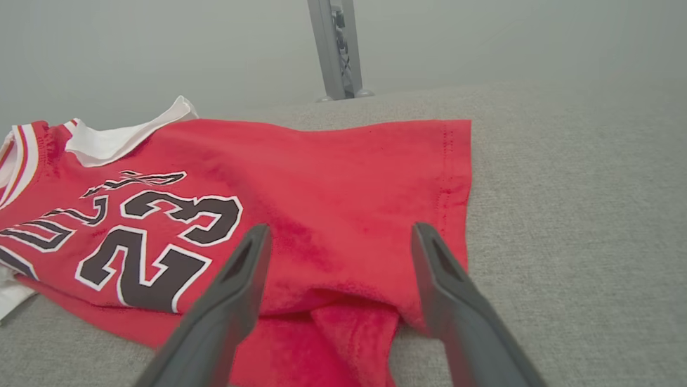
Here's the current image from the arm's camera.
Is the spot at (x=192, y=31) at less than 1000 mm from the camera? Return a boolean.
True
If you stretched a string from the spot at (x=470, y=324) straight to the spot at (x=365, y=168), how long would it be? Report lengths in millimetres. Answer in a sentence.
The real-world distance between the spot at (x=470, y=324) and the spot at (x=365, y=168) is approximately 159 mm.
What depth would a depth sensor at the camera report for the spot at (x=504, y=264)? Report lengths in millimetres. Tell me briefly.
The spot at (x=504, y=264) is at a depth of 177 mm.
